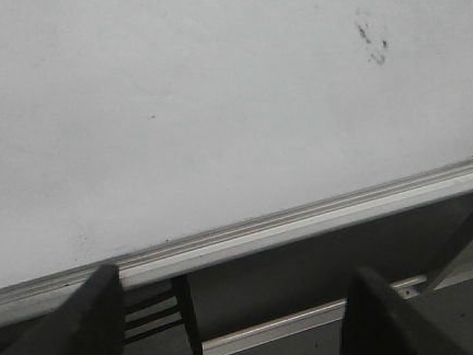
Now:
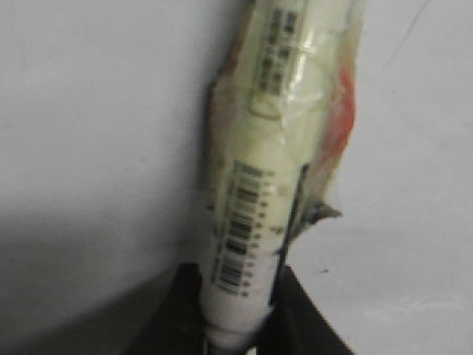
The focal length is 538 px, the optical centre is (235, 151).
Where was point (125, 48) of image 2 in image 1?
[23, 2]
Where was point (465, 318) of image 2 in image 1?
[243, 143]
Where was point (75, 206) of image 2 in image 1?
[9, 88]
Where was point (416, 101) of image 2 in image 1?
[179, 18]
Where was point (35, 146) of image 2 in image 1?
out of view
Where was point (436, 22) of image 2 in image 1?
out of view
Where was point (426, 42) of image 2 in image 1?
out of view
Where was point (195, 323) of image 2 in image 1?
on the gripper
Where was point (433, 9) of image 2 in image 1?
out of view
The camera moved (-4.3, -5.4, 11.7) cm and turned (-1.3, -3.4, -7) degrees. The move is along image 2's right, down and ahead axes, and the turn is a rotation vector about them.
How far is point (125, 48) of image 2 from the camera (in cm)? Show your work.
In image 1: (23, 2)
Lens distortion: small
Corrected for the turn = (23, 2) rotated by (1.3, 3.4, 7) degrees = (78, -31)
Shift in y = -31 - 48 = -79 px
Pixels from centre = -31 - 151 = -182 px
Depth = (focal length × move down - pixels from centre × move ahead) / shift = (538 × (-5.4) - (-182) × 11.7) / (-79) = (-2905.2 - (-2129.4)) / (-79) = -775.8 / (-79) = 9.8 cm
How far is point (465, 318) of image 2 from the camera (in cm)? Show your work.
In image 1: (243, 143)
Lens distortion: small
Corrected for the turn = (243, 143) rotated by (1.3, 3.4, 7) degrees = (277, 134)
Shift in x = 277 - 465 = -188 px
Pixels from centre = 277 - 235 = 42 px
Depth = (focal length × move right - pixels from centre × move ahead) / shift = (538 × (-4.3) - 42 × 11.7) / (-188) = (-2313.4 - 491.4) / (-188) = -2804.8 / (-188) = 14.9 cm
